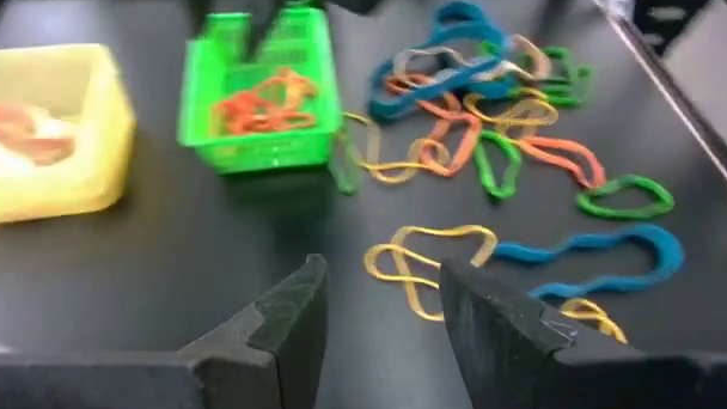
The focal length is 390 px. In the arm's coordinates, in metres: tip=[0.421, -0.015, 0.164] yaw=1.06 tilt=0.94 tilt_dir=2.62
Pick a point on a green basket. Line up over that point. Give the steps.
Green basket: at (219, 75)
Going straight down, the gripper lands at: (364, 377)
Error right in the image ≈ -0.132 m
Error up in the image ≈ 0.249 m
Image right, in the arm's axes = (cos(yaw), sin(yaw)) = (cos(1.06), sin(1.06)) = (0.489, 0.872)
Image up, in the arm's axes = (-sin(yaw), cos(yaw)) = (-0.872, 0.489)
Move = error right × image right + error up × image up = -0.132 × (0.489, 0.872) + 0.249 × (-0.872, 0.489) = (-0.282, 0.007) m
Goal = tip + move = (0.421, -0.015) + (-0.282, 0.007) = (0.139, -0.008) m
Length of the move = √((-0.282)² + 0.007²) = 0.282 m
Lined up already (within 0.02 m)? 0.282 ≥ 0.02, so no
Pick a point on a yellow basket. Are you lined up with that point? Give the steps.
Yellow basket: at (59, 79)
Going straight down, the gripper lands at: (364, 377)
Error right in the image ≈ -0.258 m
Error up in the image ≈ 0.222 m
Image right, in the arm's axes = (cos(yaw), sin(yaw)) = (cos(1.06), sin(1.06)) = (0.489, 0.872)
Image up, in the arm's axes = (-sin(yaw), cos(yaw)) = (-0.872, 0.489)
Move = error right × image right + error up × image up = -0.258 × (0.489, 0.872) + 0.222 × (-0.872, 0.489) = (-0.320, -0.116) m
Goal = tip + move = (0.421, -0.015) + (-0.320, -0.116) = (0.101, -0.131) m
Length of the move = √((-0.320)² + (-0.116)²) = 0.340 m
Lined up (within 0.02 m)? 0.340 ≥ 0.02, so no
